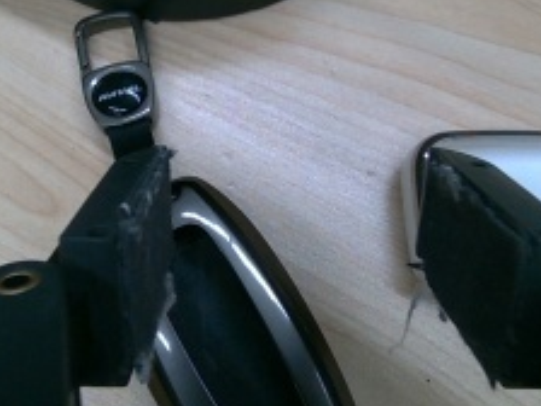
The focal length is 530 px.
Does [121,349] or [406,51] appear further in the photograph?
[406,51]

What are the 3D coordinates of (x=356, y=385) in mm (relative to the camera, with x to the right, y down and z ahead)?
(21, 46, 136)

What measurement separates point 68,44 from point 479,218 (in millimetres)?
135

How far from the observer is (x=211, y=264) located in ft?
0.420

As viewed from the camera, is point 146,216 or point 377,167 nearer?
point 146,216

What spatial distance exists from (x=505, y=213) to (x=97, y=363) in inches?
2.44

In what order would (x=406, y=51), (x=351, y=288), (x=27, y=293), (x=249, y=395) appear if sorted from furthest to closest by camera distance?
(x=406, y=51) > (x=351, y=288) > (x=249, y=395) > (x=27, y=293)

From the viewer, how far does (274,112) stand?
0.157m

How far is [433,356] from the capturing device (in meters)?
0.139

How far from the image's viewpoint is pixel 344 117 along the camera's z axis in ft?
0.518

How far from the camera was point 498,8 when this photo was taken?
0.172 m

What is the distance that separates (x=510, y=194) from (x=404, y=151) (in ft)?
0.242

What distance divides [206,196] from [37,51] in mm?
78

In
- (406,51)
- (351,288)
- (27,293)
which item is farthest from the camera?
(406,51)

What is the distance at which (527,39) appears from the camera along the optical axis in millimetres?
169

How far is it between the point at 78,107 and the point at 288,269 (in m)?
0.079

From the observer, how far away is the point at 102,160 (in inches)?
5.93

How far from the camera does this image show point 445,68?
164mm

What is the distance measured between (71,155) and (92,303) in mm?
90

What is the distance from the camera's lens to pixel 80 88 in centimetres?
15.7

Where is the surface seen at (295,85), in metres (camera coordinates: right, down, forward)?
(0.008, -0.036, 0.160)

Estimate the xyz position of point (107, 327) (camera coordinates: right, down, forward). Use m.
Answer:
(-0.023, 0.017, 0.073)

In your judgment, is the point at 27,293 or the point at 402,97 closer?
the point at 27,293
